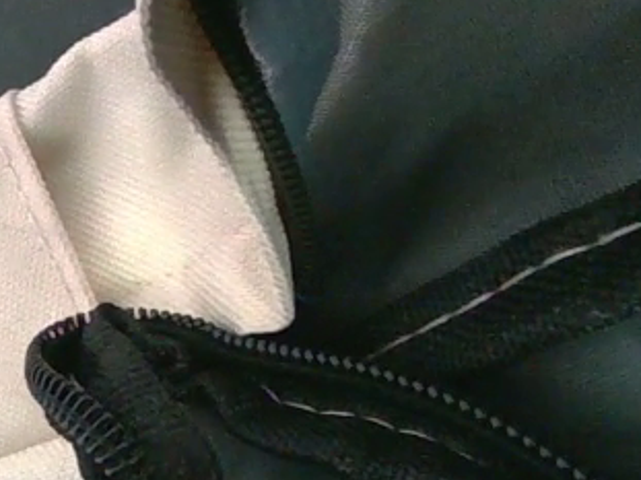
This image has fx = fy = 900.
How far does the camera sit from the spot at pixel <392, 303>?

5.2 inches

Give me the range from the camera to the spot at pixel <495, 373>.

5.2 inches

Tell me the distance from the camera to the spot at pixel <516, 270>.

4.9 inches

